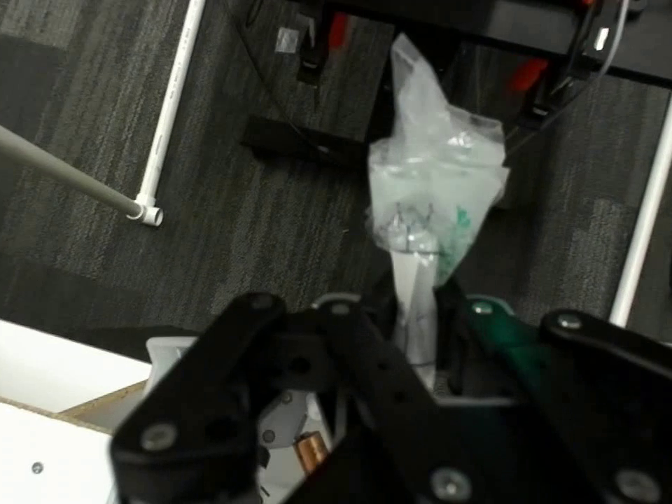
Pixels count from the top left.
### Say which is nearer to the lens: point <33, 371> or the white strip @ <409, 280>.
The white strip @ <409, 280>

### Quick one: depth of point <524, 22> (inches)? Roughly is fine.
18 in

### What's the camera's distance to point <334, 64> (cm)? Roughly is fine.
122 cm

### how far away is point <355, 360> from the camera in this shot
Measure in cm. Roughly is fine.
10 cm

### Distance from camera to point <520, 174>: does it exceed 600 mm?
Yes

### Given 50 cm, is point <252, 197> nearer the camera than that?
No

